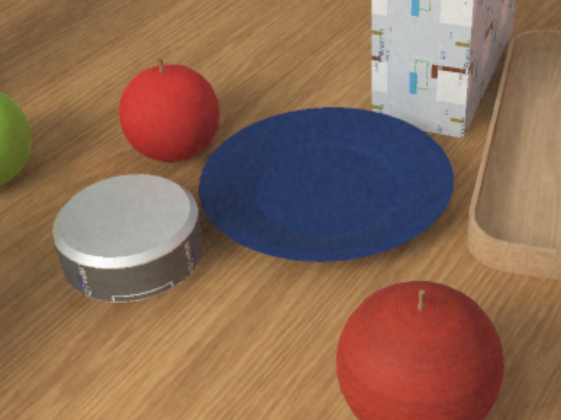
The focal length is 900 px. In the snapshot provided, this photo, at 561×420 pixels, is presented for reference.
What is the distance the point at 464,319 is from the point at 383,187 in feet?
0.635

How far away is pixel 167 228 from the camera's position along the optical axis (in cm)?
51.7

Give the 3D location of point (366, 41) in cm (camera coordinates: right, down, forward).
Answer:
(7.0, -13.8, 74.1)

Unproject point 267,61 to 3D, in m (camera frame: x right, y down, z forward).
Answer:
(-0.010, -0.119, 0.727)

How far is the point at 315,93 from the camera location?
684mm

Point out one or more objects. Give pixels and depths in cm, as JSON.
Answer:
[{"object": "plate", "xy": [326, 184], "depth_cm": 58.9}]

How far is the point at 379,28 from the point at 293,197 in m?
0.127

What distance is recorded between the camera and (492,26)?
64.2cm

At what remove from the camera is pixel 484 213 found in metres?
0.556

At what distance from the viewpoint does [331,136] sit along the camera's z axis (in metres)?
0.623

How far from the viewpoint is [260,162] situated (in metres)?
0.607

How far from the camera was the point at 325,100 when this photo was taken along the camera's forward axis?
26.59 inches

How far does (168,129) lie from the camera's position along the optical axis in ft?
1.928

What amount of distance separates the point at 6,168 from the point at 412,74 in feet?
0.904
